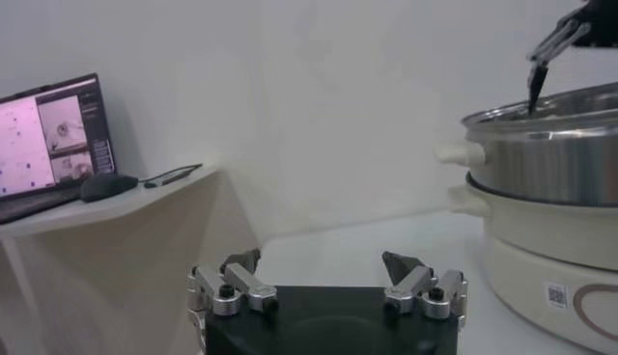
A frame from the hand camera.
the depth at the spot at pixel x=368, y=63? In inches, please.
26.7
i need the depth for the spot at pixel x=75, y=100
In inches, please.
28.6
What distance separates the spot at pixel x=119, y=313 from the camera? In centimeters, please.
90.1
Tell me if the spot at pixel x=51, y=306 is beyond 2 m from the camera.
no
